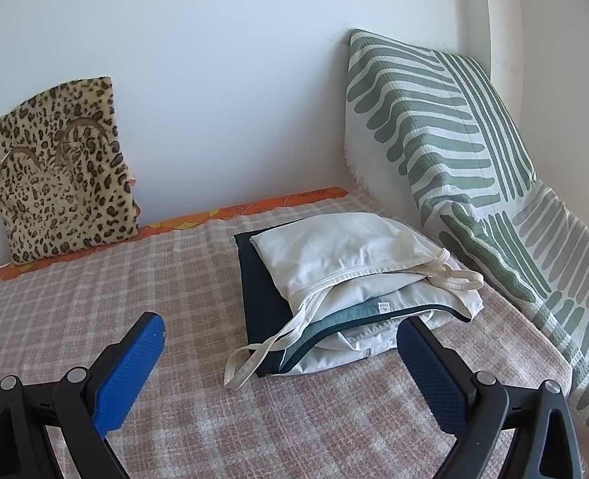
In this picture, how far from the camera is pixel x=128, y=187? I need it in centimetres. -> Approximately 49.0 centimetres.
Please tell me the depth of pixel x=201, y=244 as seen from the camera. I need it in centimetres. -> Looks like 47.2 centimetres.
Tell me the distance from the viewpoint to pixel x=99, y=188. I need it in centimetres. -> The camera is 45.5 centimetres from pixel x=99, y=188.
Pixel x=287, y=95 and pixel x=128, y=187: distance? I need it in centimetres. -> Straight line: 41.4 centimetres.
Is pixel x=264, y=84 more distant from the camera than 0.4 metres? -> Yes.
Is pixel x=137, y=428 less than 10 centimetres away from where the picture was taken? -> No.
